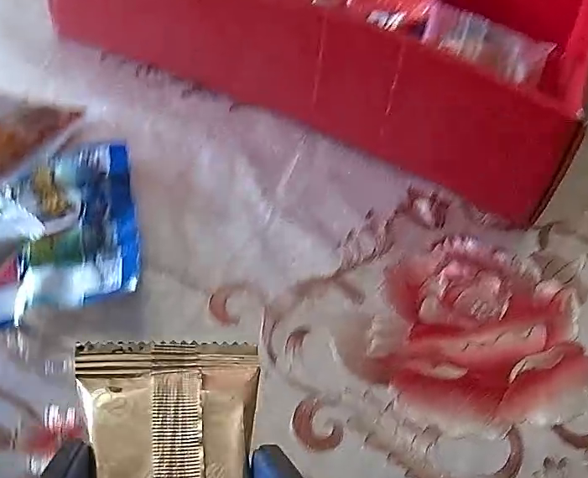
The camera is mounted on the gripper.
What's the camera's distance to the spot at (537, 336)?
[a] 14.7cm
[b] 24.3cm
b
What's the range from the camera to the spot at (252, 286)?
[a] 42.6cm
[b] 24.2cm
b
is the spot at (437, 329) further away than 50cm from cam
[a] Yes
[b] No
b
